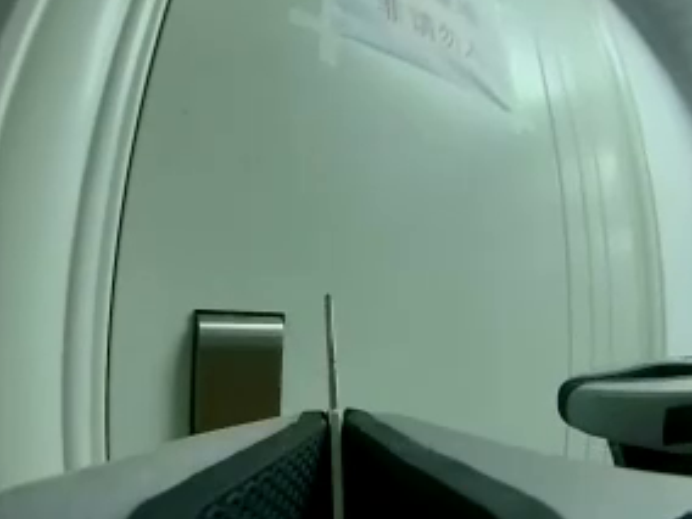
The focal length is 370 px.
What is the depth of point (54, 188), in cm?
21.4
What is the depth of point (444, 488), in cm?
6.3
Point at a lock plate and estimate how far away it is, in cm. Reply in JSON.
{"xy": [235, 371], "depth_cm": 25.8}
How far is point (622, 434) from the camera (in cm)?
14.0
